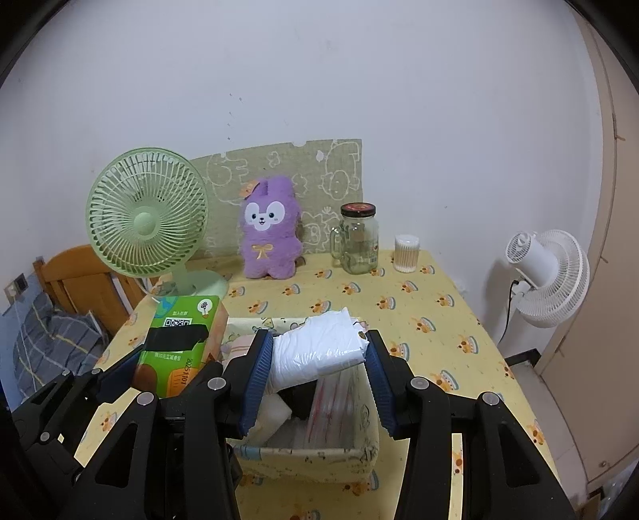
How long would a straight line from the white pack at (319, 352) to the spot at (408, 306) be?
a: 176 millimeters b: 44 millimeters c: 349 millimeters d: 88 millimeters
c
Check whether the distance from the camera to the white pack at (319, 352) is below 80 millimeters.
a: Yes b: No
b
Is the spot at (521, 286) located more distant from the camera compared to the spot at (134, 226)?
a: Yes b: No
a
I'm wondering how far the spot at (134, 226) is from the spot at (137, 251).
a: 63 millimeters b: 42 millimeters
b
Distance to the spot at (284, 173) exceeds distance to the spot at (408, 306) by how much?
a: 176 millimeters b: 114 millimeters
b
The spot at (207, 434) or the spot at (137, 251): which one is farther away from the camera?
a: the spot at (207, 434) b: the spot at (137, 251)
b
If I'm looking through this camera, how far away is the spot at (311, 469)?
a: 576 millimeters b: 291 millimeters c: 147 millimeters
c
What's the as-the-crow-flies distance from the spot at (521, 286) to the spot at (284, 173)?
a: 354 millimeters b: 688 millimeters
b
